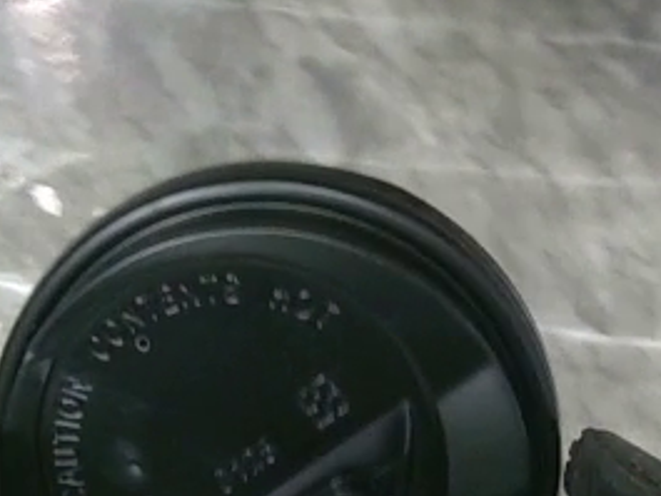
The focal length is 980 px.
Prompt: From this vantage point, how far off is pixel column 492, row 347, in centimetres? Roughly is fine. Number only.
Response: 14

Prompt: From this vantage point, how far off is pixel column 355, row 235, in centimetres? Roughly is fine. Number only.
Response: 14

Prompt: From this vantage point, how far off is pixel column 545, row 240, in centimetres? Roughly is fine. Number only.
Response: 25

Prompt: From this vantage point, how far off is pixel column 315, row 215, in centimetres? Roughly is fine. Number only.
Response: 14

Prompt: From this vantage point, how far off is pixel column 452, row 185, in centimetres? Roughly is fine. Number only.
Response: 25

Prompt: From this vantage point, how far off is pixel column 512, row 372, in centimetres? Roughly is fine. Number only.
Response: 14

